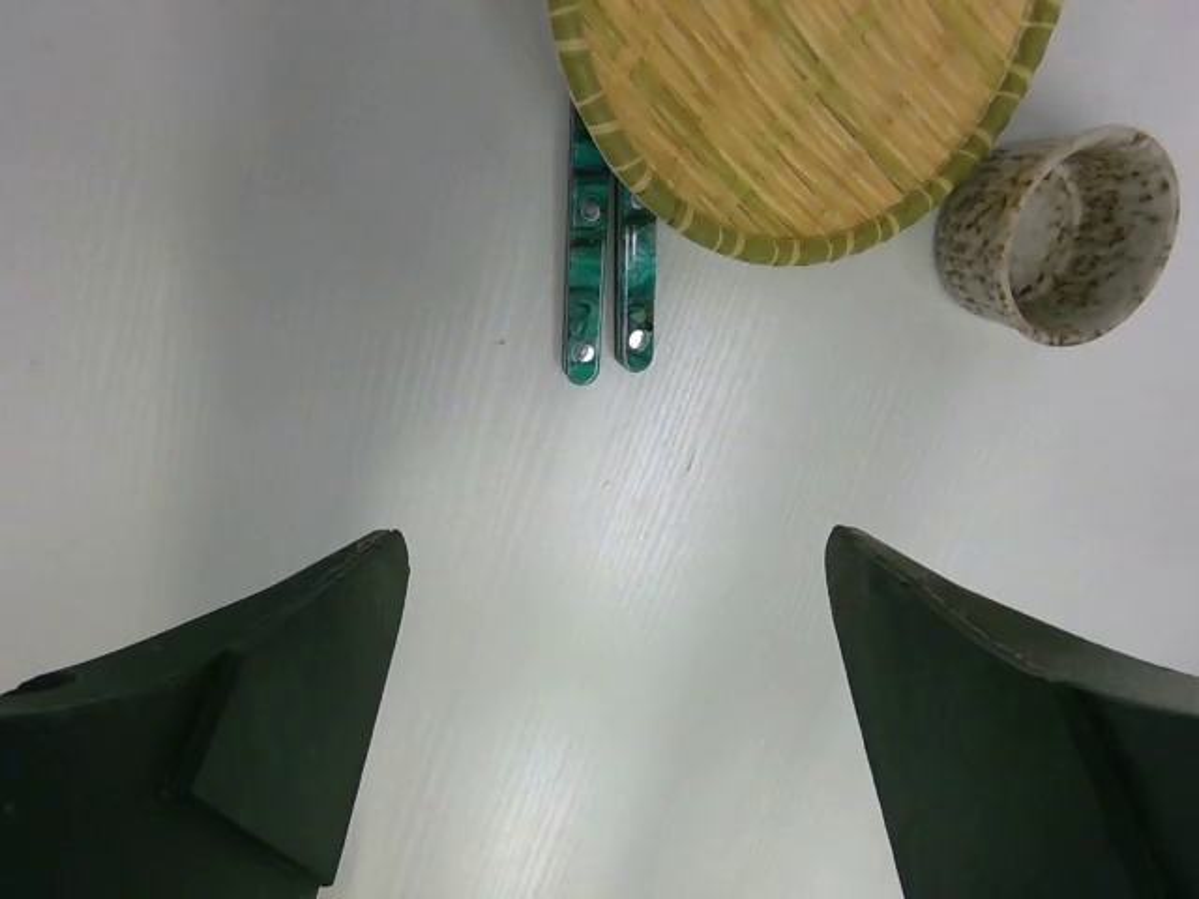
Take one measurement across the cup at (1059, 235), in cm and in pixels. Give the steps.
Physical size ≈ 7.3 cm
Edges: (1040, 142), (1082, 343)
Size in the image = √((1082 - 1040)² + (343 - 142)²) = 205 px
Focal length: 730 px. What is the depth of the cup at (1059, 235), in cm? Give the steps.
Distance from the camera = focal length × physical size / size in the image = 730 × 7.3 / 205 = 26.0 cm
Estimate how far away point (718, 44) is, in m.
0.215
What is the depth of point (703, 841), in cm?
35.8
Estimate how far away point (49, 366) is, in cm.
21.5
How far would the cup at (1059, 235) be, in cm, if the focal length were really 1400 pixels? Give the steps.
Distance from the camera = focal length × physical size / size in the image = 1400 × 7.3 / 205 = 49.9 cm
